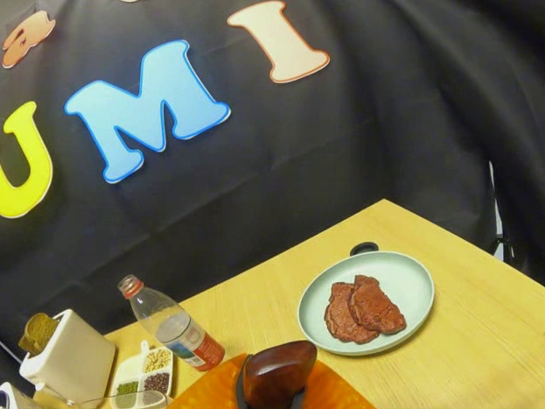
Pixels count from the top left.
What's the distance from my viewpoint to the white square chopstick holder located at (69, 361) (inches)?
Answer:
approx. 14 inches
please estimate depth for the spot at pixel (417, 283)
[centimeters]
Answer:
approx. 34 centimeters
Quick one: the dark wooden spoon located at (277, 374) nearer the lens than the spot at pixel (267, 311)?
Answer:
yep
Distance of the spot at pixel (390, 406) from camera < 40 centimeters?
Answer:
yep
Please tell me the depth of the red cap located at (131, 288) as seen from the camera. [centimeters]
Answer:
approx. 30 centimeters
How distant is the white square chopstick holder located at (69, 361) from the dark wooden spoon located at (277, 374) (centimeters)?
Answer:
approx. 54 centimeters
